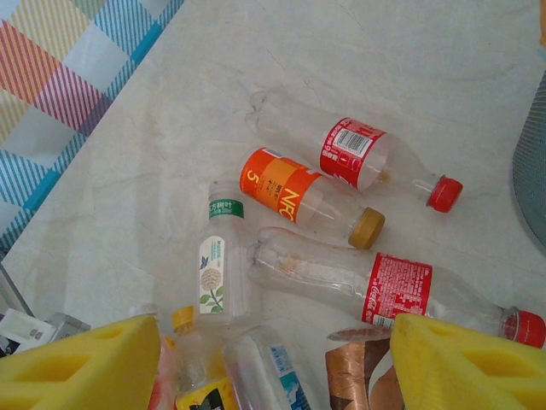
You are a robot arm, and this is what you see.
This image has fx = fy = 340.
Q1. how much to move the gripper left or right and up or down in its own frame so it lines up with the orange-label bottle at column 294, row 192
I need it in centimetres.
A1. Right 2.3 centimetres, down 6.1 centimetres

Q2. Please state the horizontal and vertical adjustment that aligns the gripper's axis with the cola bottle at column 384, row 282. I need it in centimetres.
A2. Right 9.1 centimetres, down 10.3 centimetres

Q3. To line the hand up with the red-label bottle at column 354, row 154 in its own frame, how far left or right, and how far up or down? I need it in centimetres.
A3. Right 7.7 centimetres, down 2.2 centimetres

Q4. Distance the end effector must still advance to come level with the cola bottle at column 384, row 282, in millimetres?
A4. Around 149 millimetres

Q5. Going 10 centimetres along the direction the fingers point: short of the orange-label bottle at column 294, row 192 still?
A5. Yes

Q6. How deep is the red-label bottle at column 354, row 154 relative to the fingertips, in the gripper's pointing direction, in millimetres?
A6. Around 236 millimetres

